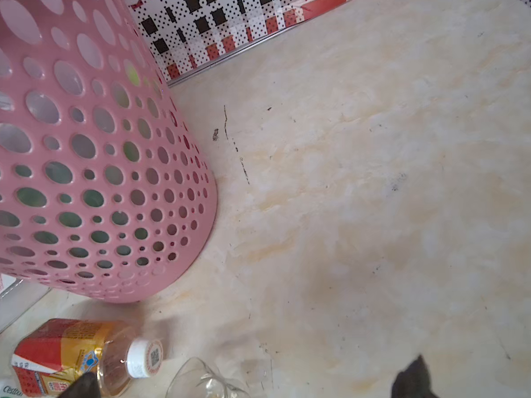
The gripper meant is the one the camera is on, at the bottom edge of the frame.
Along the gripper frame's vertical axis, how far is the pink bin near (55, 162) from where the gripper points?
Up: 4.0 cm.
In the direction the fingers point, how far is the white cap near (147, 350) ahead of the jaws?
12.3 cm.
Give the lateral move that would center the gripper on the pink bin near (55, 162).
Left: 10.8 cm.
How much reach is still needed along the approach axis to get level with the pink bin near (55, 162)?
10.6 cm.
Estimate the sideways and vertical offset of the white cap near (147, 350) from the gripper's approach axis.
Left: 8.2 cm, down: 11.9 cm.
